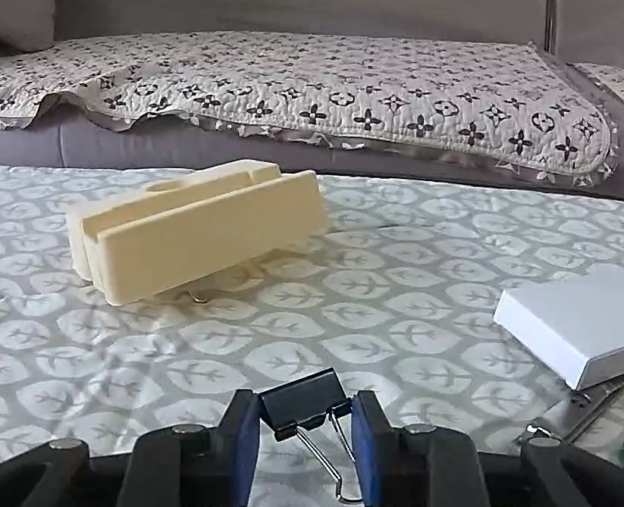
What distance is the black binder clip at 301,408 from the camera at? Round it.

13 cm

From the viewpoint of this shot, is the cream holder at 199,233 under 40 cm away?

Yes

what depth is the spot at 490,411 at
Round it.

17 cm

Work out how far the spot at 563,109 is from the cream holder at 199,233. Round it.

63 cm

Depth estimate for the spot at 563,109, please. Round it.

68 cm

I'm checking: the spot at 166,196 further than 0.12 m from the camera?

Yes

